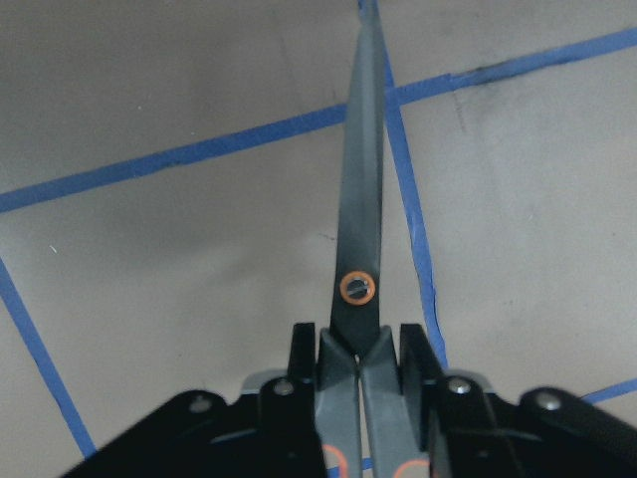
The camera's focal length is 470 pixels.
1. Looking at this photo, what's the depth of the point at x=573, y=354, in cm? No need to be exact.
32 centimeters
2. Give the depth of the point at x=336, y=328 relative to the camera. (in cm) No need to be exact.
15 centimeters
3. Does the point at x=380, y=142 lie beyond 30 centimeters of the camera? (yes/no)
no
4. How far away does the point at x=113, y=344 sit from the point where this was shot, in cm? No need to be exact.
28 centimeters
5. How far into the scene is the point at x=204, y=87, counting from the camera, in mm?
249 millimeters
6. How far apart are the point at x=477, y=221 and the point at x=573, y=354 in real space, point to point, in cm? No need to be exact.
13 centimeters
